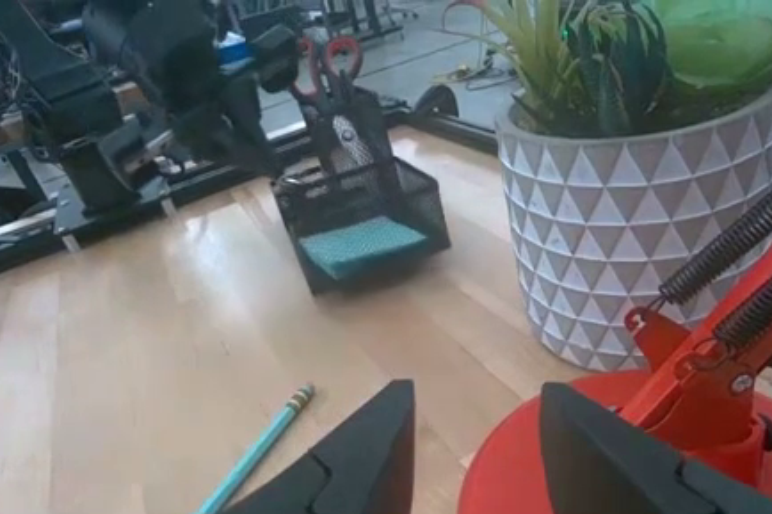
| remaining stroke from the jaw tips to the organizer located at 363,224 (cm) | 36 |
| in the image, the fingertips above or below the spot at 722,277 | below |
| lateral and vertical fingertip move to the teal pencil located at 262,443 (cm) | left by 10, then down by 11 |
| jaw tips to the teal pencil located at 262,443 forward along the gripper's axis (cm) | 16 |
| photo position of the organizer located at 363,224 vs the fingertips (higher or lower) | higher |
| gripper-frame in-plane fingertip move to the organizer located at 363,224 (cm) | left by 6, then down by 4 |
